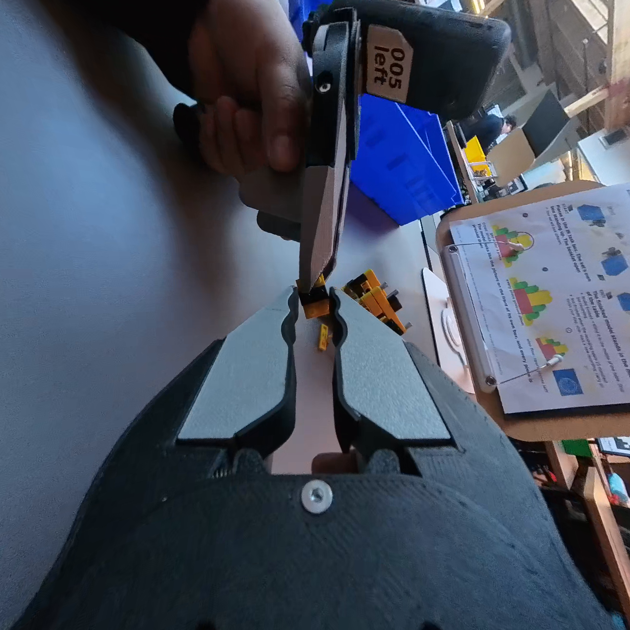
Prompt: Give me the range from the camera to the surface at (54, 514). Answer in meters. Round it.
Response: Approx. 0.10 m

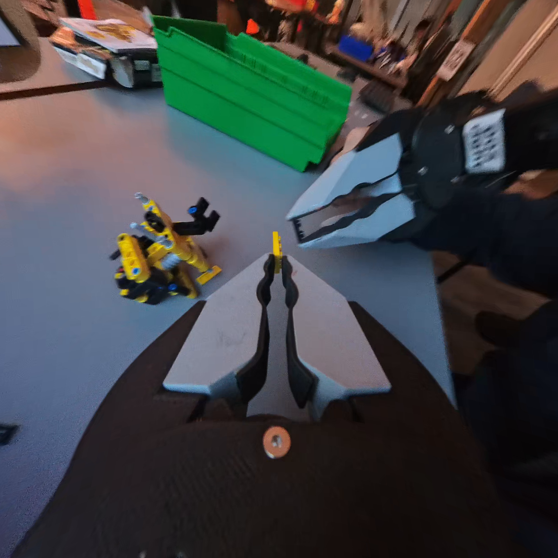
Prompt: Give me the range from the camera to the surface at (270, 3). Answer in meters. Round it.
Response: Approx. 2.82 m

